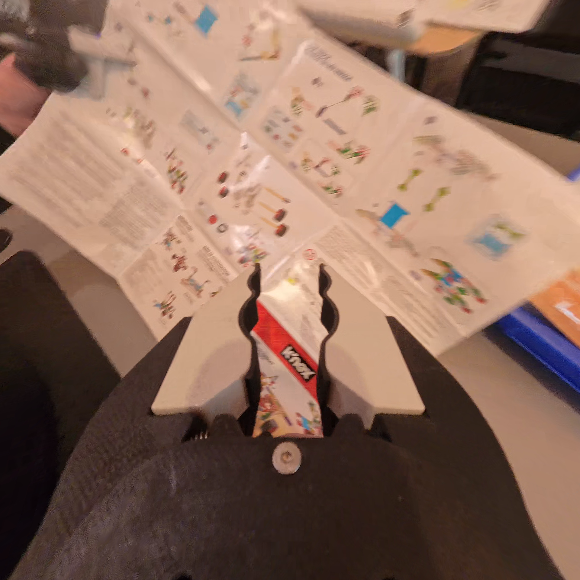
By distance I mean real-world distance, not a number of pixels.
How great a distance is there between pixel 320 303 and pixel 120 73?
15.45 inches

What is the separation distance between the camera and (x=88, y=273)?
40.5 centimetres

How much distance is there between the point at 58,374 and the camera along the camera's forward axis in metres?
0.315

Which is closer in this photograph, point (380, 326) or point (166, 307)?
point (380, 326)

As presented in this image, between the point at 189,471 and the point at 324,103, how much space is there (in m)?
0.382

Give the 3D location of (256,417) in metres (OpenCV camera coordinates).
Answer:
(-0.038, 0.144, 0.276)

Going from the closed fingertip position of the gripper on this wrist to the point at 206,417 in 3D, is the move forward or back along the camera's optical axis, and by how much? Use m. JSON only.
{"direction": "back", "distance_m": 0.089}

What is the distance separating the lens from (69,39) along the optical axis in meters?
0.278

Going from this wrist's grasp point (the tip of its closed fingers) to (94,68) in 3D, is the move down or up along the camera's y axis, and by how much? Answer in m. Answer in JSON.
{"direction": "up", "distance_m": 0.258}

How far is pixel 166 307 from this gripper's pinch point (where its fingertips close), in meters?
0.263

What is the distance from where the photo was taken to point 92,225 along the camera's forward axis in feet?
1.166

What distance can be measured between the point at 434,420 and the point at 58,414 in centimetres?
40.8

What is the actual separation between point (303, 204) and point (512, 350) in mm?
296

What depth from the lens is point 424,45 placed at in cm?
25.3

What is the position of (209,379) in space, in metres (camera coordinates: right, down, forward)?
(-0.023, 0.025, 0.069)

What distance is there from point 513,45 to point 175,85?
132.3cm

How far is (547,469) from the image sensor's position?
22.0 cm

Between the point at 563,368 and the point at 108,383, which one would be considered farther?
the point at 108,383

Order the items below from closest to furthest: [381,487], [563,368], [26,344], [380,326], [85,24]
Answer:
[381,487] < [380,326] < [563,368] < [85,24] < [26,344]

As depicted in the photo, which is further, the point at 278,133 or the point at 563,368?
the point at 278,133

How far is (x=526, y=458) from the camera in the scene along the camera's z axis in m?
0.225

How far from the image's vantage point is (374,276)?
11.43 inches

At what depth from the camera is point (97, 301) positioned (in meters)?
0.380

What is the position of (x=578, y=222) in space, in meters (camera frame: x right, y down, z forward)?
(0.213, -0.050, 0.180)

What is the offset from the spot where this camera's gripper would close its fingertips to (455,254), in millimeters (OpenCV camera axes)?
(160, -20, 84)

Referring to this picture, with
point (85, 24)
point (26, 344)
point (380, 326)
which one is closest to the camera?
point (380, 326)

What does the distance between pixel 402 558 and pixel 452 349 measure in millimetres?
288
